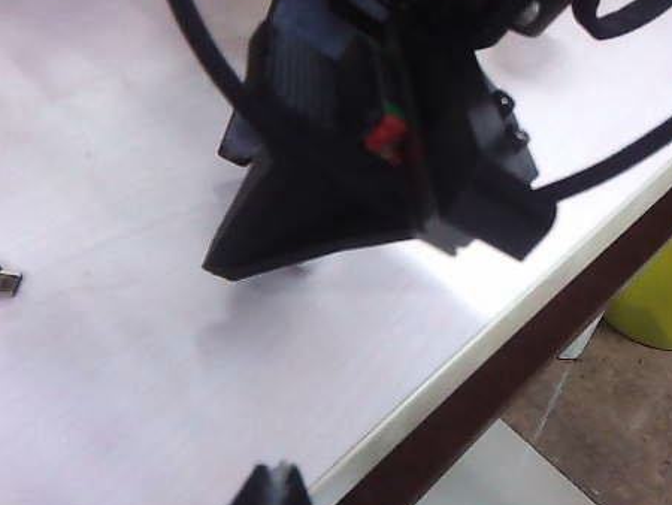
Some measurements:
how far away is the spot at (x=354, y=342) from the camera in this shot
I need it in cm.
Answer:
19.2 cm
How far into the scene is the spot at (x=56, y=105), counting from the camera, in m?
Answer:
0.257 m
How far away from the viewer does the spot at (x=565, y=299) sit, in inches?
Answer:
8.7 in
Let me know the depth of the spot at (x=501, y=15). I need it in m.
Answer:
0.139 m
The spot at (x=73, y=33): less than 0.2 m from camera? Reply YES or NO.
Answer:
NO
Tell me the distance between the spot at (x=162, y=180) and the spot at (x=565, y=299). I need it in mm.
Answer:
141 mm
